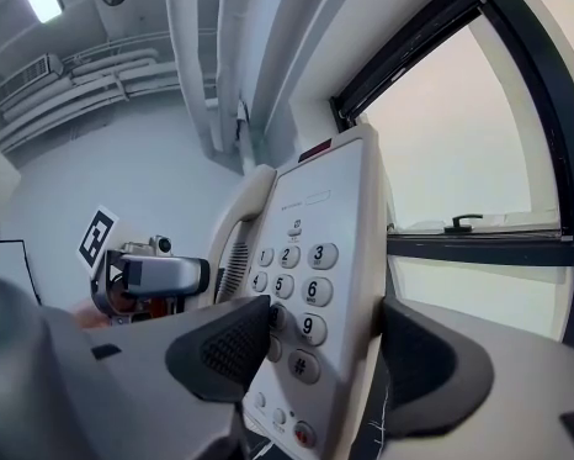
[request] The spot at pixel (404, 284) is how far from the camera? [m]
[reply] 0.911
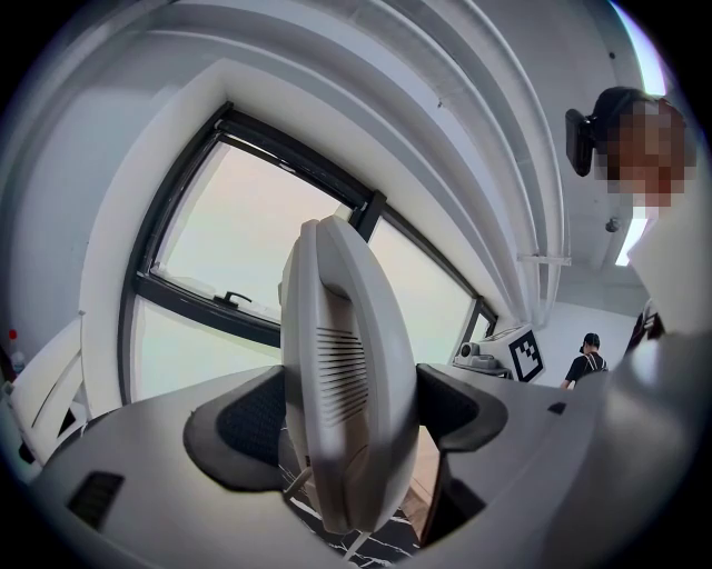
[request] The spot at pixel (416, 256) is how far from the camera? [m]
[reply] 1.170
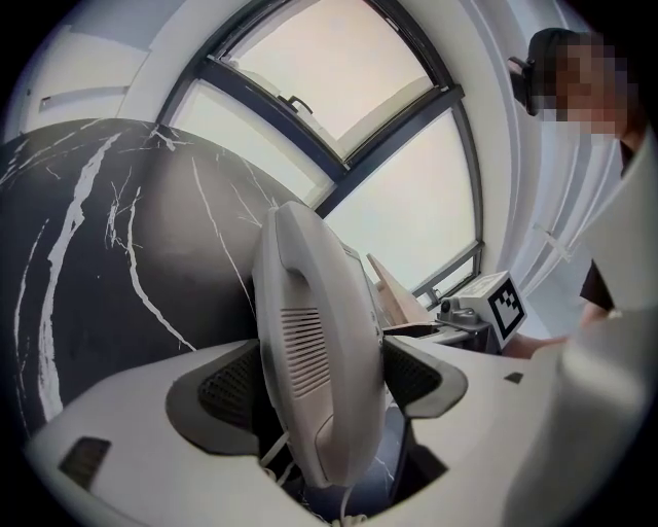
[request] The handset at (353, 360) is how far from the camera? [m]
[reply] 0.079
